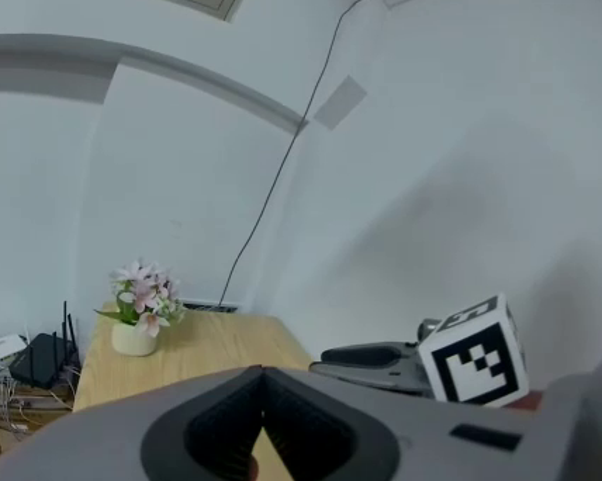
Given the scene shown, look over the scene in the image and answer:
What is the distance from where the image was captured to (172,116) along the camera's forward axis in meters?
0.536

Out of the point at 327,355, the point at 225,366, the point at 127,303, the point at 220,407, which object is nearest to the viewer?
the point at 220,407

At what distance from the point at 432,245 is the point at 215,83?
30.31 inches

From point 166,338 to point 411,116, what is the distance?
0.905 meters

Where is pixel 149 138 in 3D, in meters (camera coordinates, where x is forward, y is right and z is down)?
(0.516, -0.441, -0.326)

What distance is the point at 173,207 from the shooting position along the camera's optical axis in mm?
613

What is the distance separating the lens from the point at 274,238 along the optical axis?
825 mm

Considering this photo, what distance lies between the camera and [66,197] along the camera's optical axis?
457 mm

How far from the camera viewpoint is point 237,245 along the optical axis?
30.63 inches

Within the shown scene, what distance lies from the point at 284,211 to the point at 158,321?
0.597 m

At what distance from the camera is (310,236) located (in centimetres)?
78.6

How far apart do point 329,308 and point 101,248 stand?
2.520ft

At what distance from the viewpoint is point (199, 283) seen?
28.66 inches

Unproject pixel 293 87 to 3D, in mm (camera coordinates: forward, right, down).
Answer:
(676, -9, -537)

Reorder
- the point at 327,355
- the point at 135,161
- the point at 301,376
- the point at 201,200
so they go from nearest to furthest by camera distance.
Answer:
the point at 301,376
the point at 327,355
the point at 135,161
the point at 201,200

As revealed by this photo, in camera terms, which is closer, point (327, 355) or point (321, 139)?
point (327, 355)

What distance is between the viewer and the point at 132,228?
55.0 cm

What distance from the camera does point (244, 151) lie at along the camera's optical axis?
0.699 metres

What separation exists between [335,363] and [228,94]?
0.787 m

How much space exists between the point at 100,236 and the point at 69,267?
0.243 meters

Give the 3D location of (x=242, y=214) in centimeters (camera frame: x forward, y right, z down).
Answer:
(75.8, -21.2, -9.9)

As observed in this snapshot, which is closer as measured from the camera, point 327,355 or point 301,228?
point 327,355

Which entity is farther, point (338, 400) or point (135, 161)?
point (135, 161)
